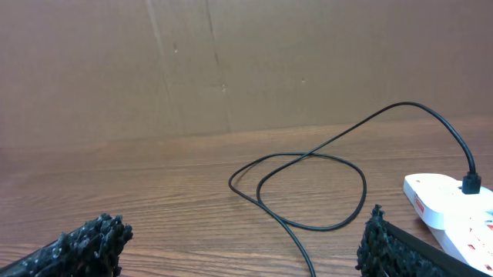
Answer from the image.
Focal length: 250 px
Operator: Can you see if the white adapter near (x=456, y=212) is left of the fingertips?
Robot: no
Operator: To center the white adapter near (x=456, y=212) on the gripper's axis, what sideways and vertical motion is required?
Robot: 21.7 cm to the right and 10.5 cm down
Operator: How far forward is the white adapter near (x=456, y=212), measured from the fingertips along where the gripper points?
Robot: about 12.9 cm
